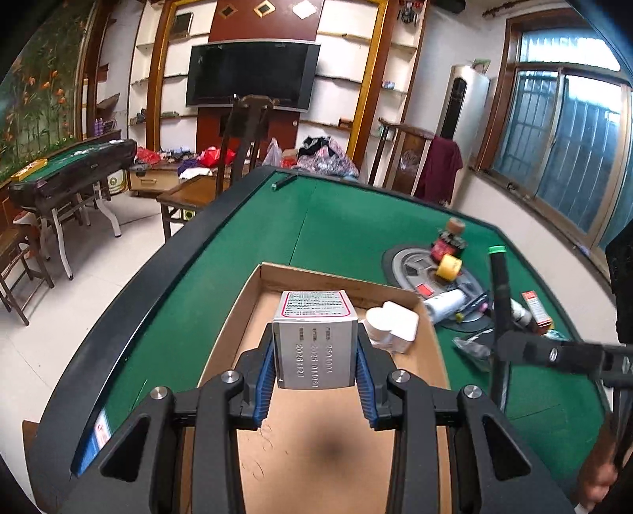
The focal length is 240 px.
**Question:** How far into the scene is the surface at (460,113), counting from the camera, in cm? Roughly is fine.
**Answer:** Close to 144 centimetres.

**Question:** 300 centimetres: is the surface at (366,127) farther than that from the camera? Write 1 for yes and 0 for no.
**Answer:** 0

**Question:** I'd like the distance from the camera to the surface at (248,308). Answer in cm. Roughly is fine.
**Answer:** Maybe 25 centimetres.

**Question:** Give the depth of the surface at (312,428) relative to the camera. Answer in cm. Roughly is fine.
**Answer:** Roughly 16 centimetres.

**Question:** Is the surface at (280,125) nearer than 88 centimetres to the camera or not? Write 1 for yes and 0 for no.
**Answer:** 0

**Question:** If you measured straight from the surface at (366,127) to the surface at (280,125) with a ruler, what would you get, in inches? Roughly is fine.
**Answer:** Estimated: 31 inches.

